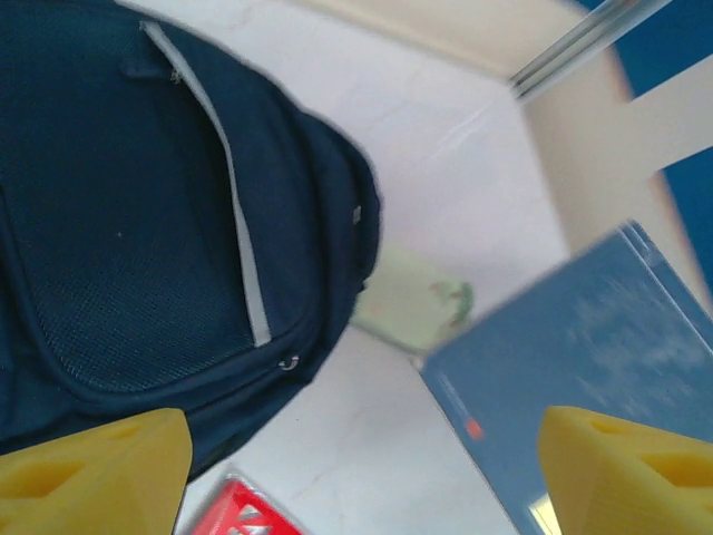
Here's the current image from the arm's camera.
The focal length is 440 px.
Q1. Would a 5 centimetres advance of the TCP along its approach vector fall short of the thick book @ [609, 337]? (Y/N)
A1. Y

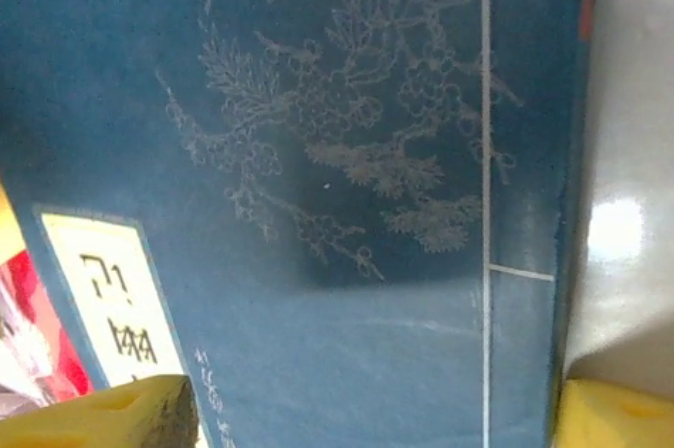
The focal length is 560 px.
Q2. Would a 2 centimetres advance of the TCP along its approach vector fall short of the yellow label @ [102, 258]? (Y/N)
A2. Y

